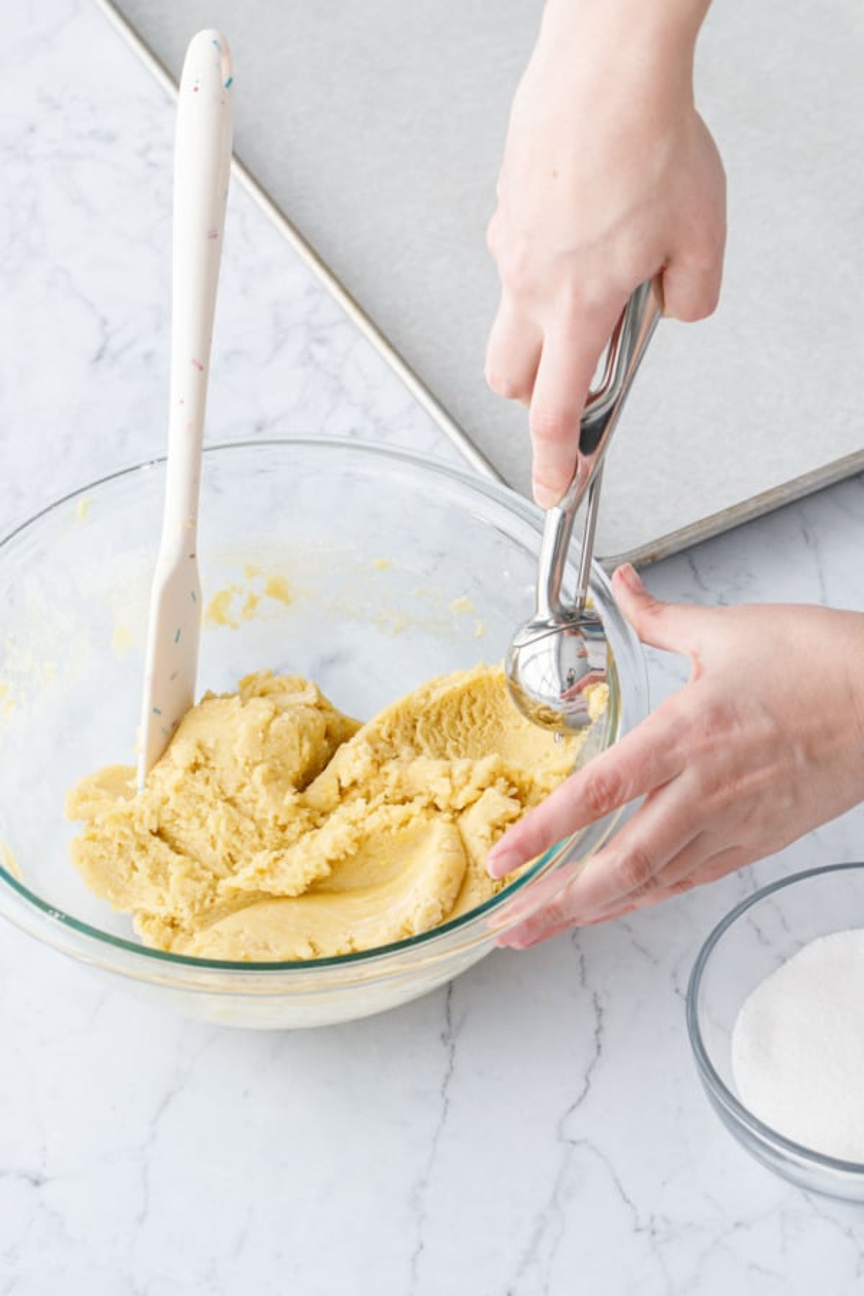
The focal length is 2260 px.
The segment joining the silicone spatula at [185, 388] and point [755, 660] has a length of 0.20 metres.
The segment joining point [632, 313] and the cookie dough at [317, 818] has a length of 0.19 metres.
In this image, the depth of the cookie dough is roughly 0.73 metres.
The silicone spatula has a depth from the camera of 0.71 metres.
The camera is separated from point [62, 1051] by 0.72 metres.
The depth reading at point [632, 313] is 0.66 metres.
